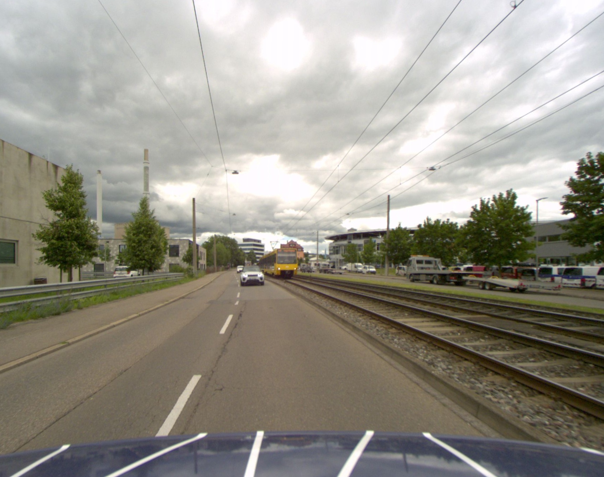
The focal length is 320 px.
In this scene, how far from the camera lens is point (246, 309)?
495 inches

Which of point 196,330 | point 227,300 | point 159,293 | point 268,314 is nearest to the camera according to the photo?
point 196,330

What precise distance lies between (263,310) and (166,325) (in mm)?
3610

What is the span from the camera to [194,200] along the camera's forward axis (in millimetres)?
49927

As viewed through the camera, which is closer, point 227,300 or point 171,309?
point 171,309

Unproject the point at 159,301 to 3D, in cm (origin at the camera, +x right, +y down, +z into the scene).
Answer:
(-718, 315, 1546)

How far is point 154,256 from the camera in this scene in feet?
82.6

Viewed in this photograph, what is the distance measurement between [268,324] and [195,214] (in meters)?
43.9

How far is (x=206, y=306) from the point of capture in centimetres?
1355

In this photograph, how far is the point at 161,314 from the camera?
12.1m

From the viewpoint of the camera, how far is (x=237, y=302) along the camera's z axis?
14815 mm

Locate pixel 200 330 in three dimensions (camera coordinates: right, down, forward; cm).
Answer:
(-276, 250, 848)

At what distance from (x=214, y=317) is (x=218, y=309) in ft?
7.08

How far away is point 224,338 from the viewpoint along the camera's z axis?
24.3ft

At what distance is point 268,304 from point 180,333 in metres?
6.72

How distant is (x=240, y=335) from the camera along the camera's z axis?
7755 millimetres

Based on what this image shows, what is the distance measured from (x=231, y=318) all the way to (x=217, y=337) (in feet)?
9.16

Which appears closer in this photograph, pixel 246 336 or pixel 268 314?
pixel 246 336

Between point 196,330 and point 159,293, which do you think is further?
point 159,293

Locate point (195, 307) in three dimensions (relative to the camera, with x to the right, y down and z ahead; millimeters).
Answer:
(-4577, 2949, 13431)

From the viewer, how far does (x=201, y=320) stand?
9.91 metres

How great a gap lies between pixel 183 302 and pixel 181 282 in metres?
13.1

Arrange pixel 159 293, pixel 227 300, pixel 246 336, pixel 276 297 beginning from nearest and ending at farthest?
pixel 246 336, pixel 227 300, pixel 276 297, pixel 159 293
